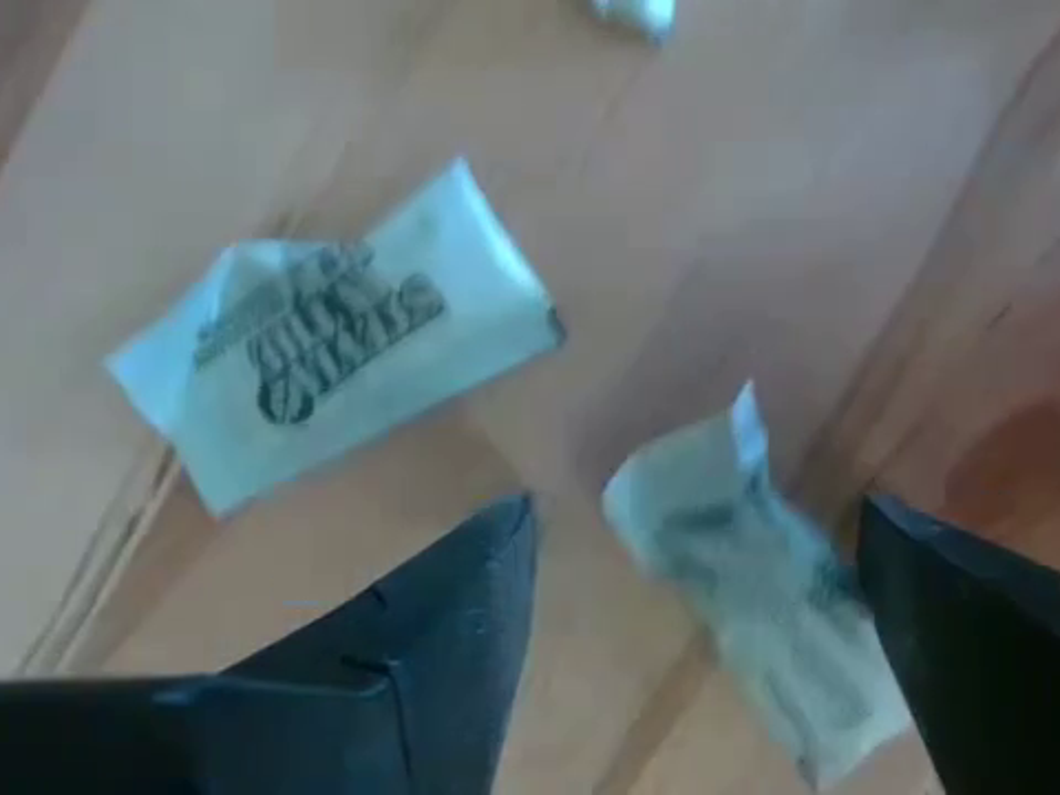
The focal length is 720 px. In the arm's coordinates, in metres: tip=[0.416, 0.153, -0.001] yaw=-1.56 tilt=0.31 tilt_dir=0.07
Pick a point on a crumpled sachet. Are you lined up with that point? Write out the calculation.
Crumpled sachet: pixel (751, 577)
Spot straight below the gripper: (706, 521)
Error right in the image ~ 0.007 m
Error up in the image ~ -0.008 m
Image right, in the arm's axes = (cos(yaw), sin(yaw)) = (cos(-1.56), sin(-1.56)) = (0.011, -1.000)
Image up, in the arm's axes = (-sin(yaw), cos(yaw)) = (1.000, 0.011)
Move = error right * image right + error up * image up = 0.007 * (0.011, -1.000) + (-0.008) * (1.000, 0.011) = (-0.008, -0.007) m
Goal = tip + move = (0.416, 0.153) + (-0.008, -0.007) = (0.408, 0.146) m
Distance to move = sqrt((-0.008)**2 + (-0.007)**2) = 0.011 m
Lined up (within 0.02 m)? 0.011 < 0.02, so yes
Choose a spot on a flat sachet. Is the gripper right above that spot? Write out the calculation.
Flat sachet: pixel (327, 332)
Spot straight below the gripper: (706, 521)
Error right in the image ~ -0.053 m
Error up in the image ~ 0.028 m
Image right, in the arm's axes = (cos(yaw), sin(yaw)) = (cos(-1.56), sin(-1.56)) = (0.011, -1.000)
Image up, in the arm's axes = (-sin(yaw), cos(yaw)) = (1.000, 0.011)
Move = error right * image right + error up * image up = -0.053 * (0.011, -1.000) + 0.028 * (1.000, 0.011) = (0.027, 0.053) m
Goal = tip + move = (0.416, 0.153) + (0.027, 0.053) = (0.443, 0.206) m
Distance to move = sqrt(0.027**2 + 0.053**2) = 0.059 m
Lined up (within 0.02 m)? 0.059 >= 0.02, so no
